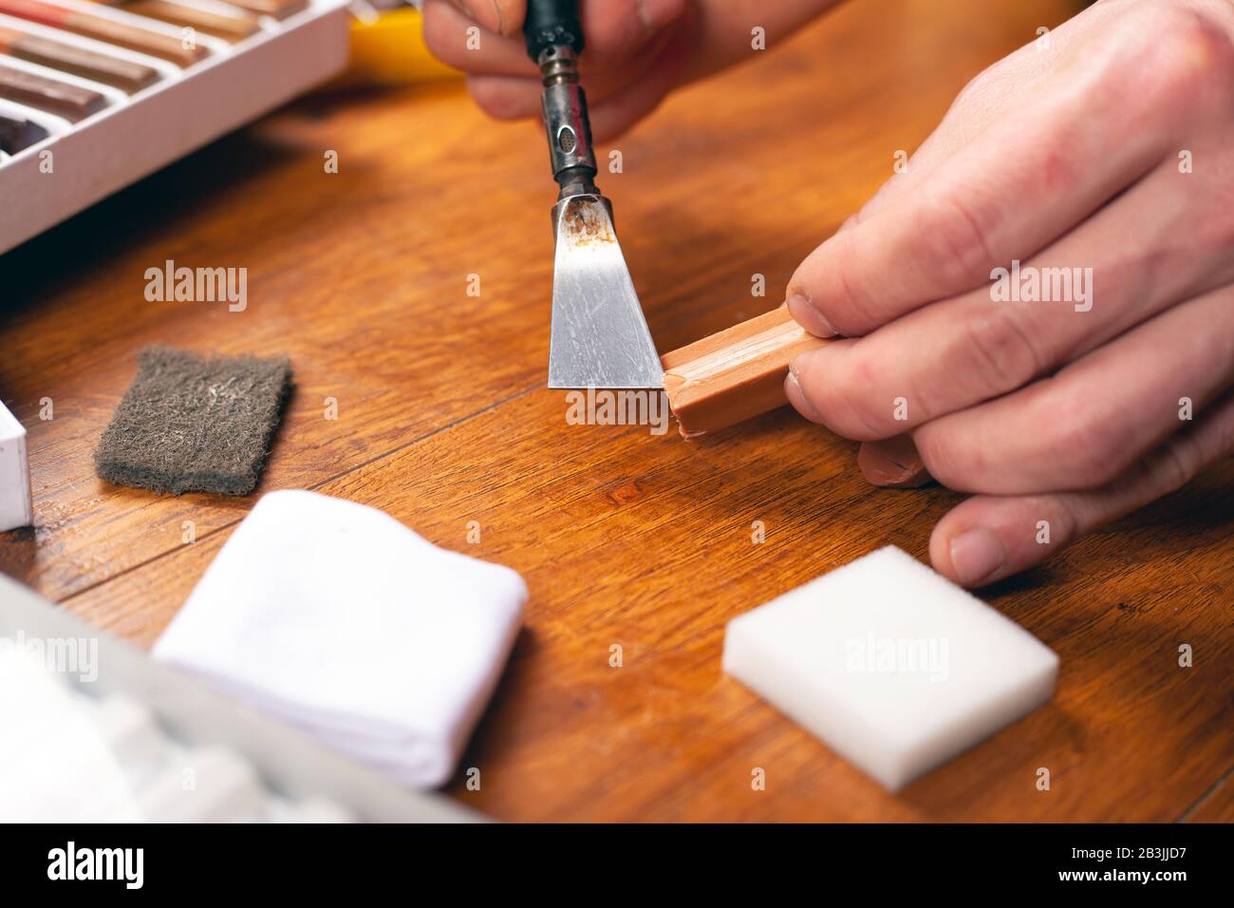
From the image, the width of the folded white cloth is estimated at 0.060 m.
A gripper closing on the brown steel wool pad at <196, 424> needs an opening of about 0.048 m.
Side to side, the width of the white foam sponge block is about 0.044 m.
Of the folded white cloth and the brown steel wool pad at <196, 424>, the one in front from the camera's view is the folded white cloth.
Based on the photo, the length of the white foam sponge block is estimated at 0.065 m.
